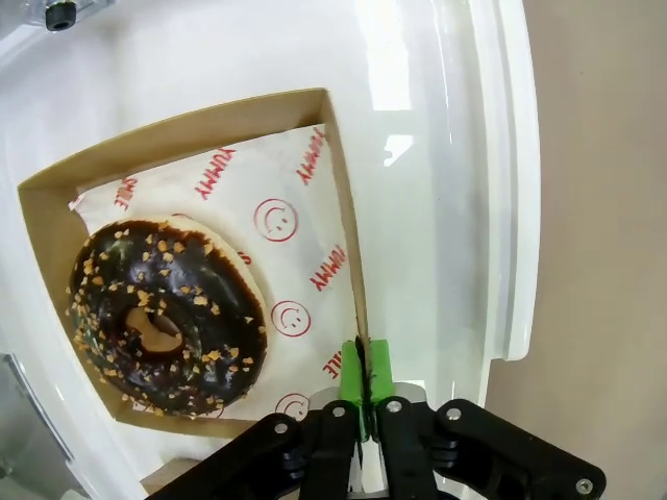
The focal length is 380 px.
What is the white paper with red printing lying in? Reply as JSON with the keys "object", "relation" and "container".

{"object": "white paper with red printing", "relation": "in", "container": "cardboard box"}

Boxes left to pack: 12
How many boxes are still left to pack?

There are 12 boxes left to pack.

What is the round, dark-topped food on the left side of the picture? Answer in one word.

Donut

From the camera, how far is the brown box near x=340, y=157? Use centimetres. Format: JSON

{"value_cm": 12.7}

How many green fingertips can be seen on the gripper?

Two green fingertips

